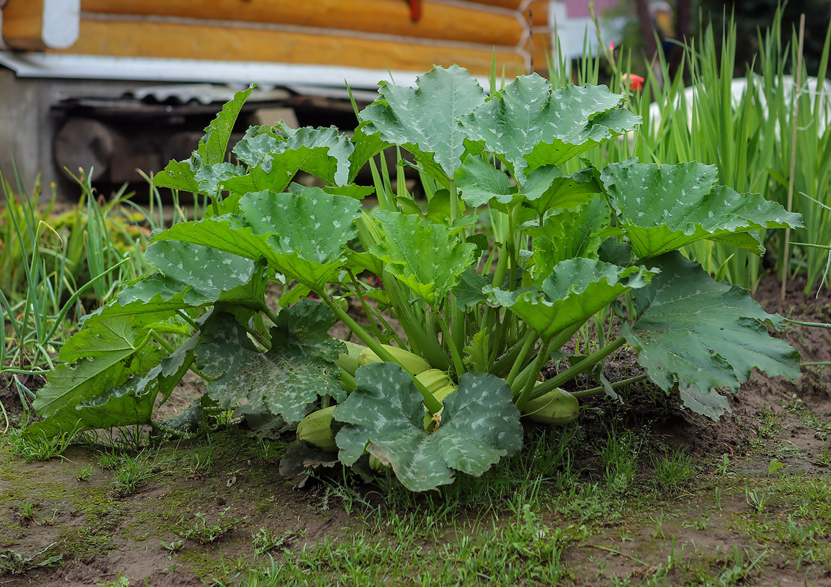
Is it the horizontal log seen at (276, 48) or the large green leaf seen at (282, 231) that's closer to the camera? the large green leaf
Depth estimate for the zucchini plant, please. ~1.48 m
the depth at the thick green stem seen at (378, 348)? ~1.54 m
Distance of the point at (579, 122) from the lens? ~1.55 m
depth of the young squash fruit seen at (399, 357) ~1.62 m
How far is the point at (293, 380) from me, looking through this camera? ~1.48 m
